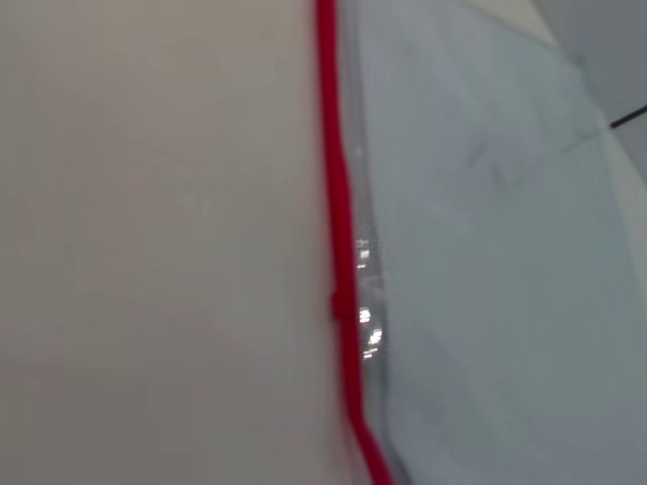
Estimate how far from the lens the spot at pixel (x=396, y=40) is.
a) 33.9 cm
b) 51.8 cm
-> a
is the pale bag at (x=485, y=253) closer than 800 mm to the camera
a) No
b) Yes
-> b
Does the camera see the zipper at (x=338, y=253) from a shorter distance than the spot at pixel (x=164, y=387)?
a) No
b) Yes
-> a
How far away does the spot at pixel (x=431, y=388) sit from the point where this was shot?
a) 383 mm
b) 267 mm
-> b
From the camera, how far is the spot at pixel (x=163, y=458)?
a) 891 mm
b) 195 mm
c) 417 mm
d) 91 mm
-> b
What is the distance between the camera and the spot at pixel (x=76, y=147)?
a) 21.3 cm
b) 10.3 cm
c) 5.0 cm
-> a
